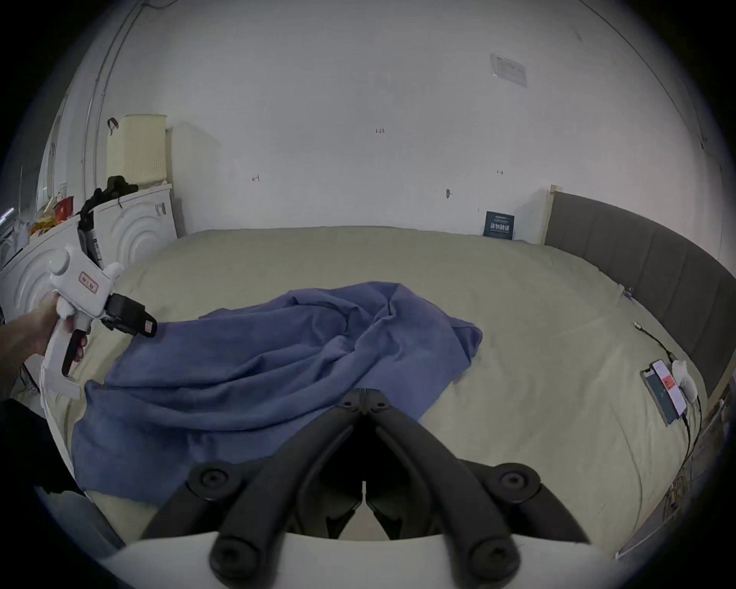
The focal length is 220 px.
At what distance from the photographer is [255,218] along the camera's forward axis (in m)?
1.048

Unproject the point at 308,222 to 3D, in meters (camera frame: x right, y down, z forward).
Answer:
(-0.303, -0.372, 1.048)

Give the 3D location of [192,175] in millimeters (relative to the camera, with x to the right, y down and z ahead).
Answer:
(-1079, -735, 917)

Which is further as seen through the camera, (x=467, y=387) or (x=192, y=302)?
(x=192, y=302)

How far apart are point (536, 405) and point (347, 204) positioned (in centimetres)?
103.6

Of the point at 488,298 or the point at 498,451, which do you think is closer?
the point at 498,451

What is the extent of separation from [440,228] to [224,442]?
111.5 cm

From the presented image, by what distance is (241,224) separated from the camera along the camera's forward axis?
1069 mm

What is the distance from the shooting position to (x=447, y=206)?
3.176 feet

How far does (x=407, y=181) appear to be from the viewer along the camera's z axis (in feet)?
3.043

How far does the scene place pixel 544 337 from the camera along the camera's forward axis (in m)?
0.289

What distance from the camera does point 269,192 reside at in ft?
3.209

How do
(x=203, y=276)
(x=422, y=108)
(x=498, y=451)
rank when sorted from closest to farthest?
(x=498, y=451), (x=203, y=276), (x=422, y=108)

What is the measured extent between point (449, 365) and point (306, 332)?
170 mm

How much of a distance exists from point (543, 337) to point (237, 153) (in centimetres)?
142.7

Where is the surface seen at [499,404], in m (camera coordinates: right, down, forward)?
(0.150, 0.125, 0.199)

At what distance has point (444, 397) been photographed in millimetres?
212

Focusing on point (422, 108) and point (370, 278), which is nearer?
point (370, 278)

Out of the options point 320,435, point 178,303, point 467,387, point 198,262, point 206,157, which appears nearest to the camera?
point 320,435

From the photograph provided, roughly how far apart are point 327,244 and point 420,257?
12.07 inches

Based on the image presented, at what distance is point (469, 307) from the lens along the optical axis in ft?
1.210

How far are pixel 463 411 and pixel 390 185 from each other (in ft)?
3.219

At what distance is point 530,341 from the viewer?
0.934 ft
